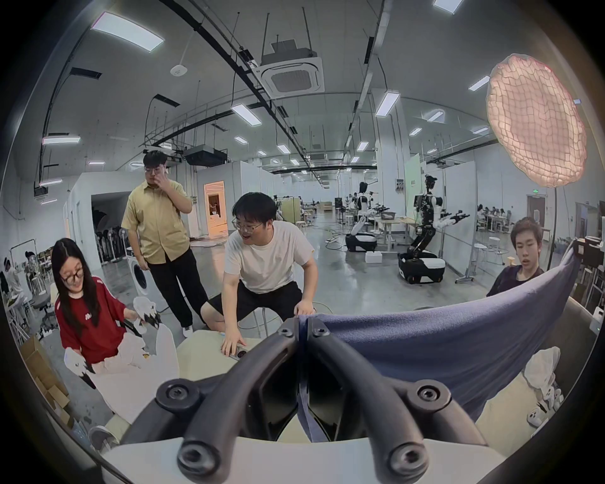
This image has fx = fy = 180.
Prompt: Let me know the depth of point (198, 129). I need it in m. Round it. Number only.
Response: 5.1

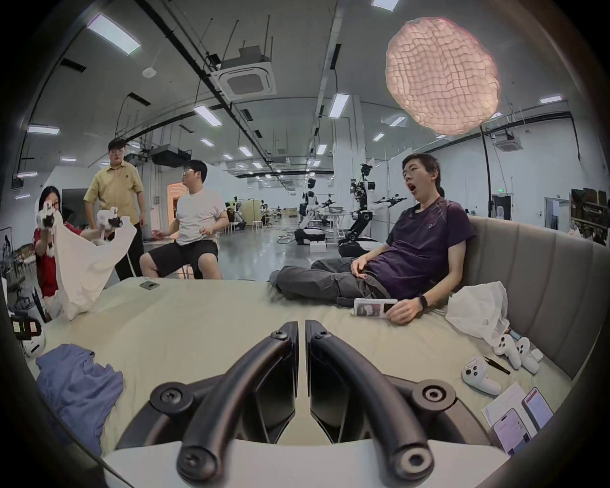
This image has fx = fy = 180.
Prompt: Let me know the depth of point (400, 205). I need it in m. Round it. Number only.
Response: 2.8

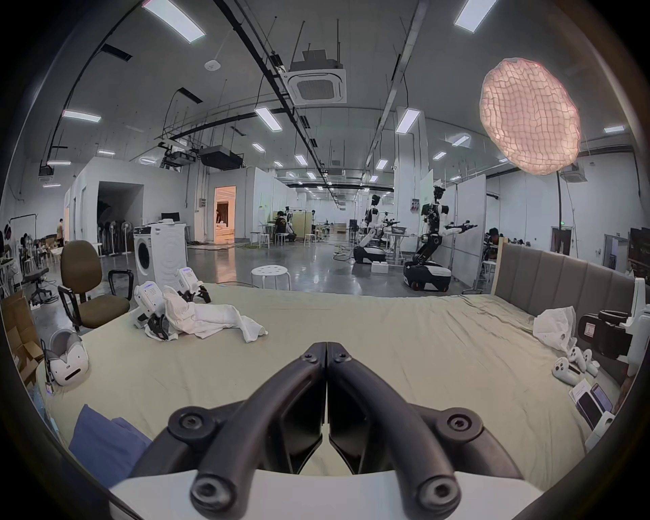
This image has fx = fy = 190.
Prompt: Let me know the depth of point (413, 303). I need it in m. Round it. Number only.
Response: 0.9

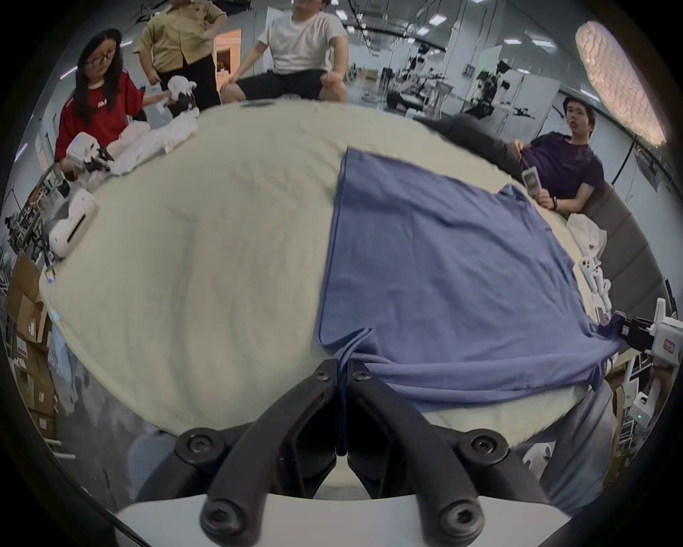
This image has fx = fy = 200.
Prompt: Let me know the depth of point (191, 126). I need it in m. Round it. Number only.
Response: 0.4

